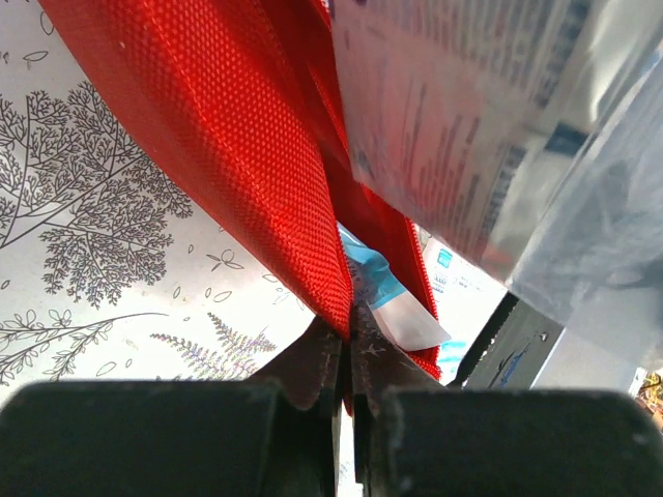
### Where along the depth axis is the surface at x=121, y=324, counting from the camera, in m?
0.199 metres

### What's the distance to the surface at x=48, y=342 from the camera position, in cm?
18.2 centimetres

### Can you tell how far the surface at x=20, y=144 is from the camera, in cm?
16.3 centimetres

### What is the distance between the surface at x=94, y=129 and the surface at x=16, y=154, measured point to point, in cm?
2.8 centimetres

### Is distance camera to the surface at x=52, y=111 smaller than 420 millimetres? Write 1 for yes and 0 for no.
1

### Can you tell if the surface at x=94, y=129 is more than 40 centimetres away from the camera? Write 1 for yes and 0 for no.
0

